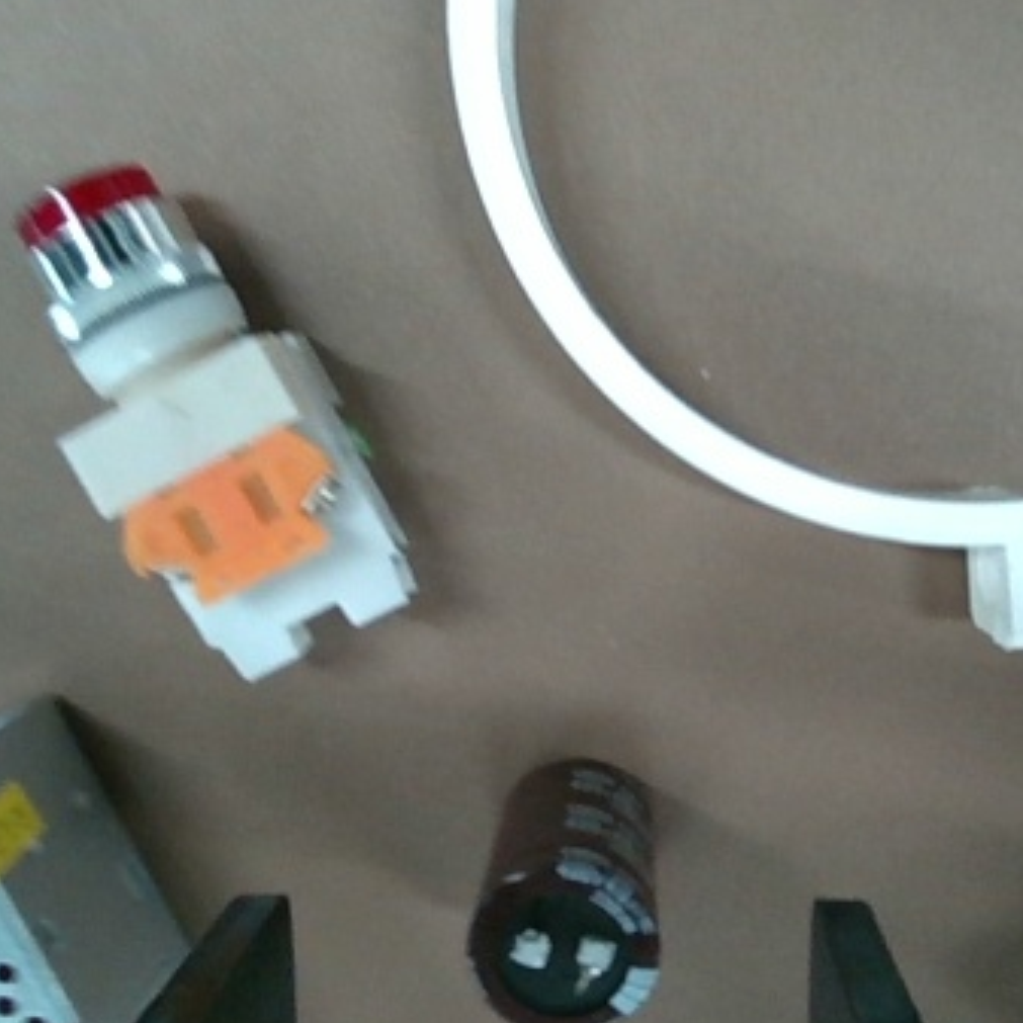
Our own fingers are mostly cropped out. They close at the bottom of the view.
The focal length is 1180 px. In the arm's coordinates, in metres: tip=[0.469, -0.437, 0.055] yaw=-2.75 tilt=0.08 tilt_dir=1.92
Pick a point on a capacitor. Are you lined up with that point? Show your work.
Capacitor: pixel (569, 897)
Where the gripper would land: (555, 937)
Error right in the image ≈ 0.003 m
Error up in the image ≈ 0.006 m
Image right, in the arm's axes = (cos(yaw), sin(yaw)) = (cos(-2.75), sin(-2.75)) = (-0.924, -0.382)
Image up, in the arm's axes = (-sin(yaw), cos(yaw)) = (0.382, -0.924)
Move = error right × image right + error up × image up = 0.003 × (-0.924, -0.382) + 0.006 × (0.382, -0.924) = (0.000, -0.007) m
Target = tip + move = (0.469, -0.437) + (0.000, -0.007) = (0.469, -0.444) m
Length of the move = √(0.000² + (-0.007)²) = 0.007 m
Lined up (within 0.02 m)? 0.007 < 0.02, so yes
